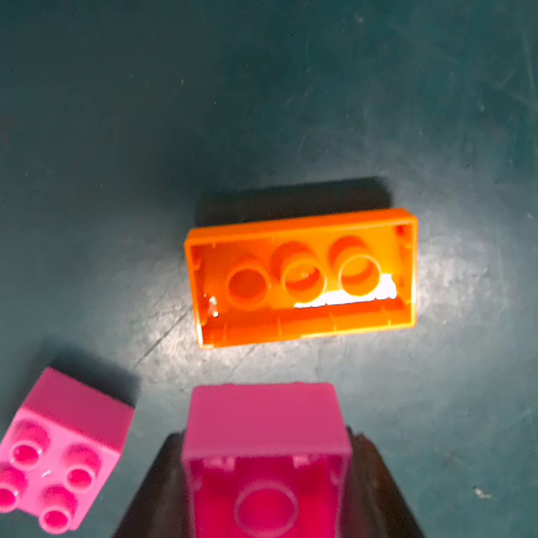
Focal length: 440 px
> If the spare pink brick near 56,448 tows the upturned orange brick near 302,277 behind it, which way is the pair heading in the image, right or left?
left
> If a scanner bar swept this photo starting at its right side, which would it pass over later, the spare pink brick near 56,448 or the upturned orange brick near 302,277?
the spare pink brick
